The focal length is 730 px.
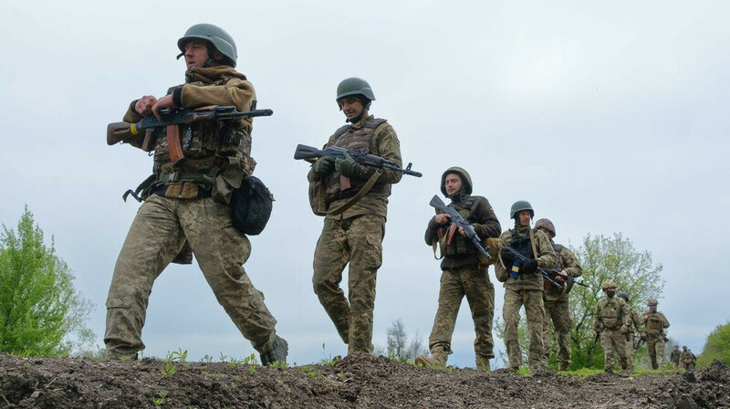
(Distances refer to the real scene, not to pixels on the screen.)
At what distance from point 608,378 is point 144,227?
632cm

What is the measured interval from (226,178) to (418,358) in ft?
10.8

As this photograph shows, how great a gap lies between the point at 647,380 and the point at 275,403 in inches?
257

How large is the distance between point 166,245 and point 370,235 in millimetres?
2069

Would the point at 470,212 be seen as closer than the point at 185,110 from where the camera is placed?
No

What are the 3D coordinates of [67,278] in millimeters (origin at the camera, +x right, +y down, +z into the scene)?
(-11892, 2968, 29141)

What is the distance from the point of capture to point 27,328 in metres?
23.1

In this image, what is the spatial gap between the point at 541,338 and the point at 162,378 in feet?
23.2

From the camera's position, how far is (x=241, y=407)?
13.2ft

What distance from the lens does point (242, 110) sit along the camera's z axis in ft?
19.1

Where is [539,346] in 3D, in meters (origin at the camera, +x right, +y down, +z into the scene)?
(2.41, 1.96, 10.08)

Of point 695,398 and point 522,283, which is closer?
point 695,398

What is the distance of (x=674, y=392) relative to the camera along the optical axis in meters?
5.68

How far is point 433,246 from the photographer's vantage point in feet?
30.0

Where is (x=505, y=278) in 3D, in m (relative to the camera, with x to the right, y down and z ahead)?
(2.06, 1.09, 10.67)

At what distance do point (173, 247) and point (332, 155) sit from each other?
2.17 metres

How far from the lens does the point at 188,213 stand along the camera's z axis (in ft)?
18.5

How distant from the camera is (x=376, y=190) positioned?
285 inches

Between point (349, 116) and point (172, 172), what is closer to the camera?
point (172, 172)

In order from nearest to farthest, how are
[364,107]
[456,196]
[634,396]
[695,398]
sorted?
1. [695,398]
2. [634,396]
3. [364,107]
4. [456,196]

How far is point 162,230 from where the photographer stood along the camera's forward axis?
18.4 feet

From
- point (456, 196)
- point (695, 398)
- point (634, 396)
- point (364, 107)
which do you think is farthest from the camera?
point (456, 196)

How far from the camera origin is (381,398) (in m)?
5.30
